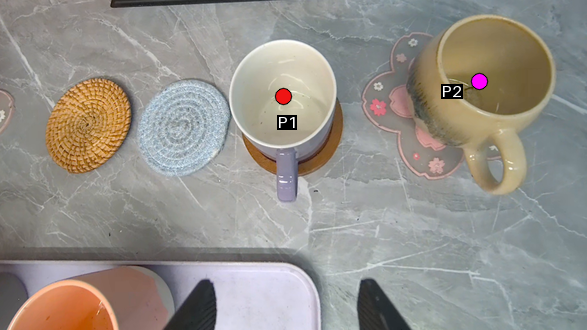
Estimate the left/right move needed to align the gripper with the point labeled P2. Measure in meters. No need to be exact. 0.20 to the right
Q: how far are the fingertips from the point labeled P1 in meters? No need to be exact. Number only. 0.23
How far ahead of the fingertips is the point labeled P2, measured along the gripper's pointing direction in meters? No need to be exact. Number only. 0.22
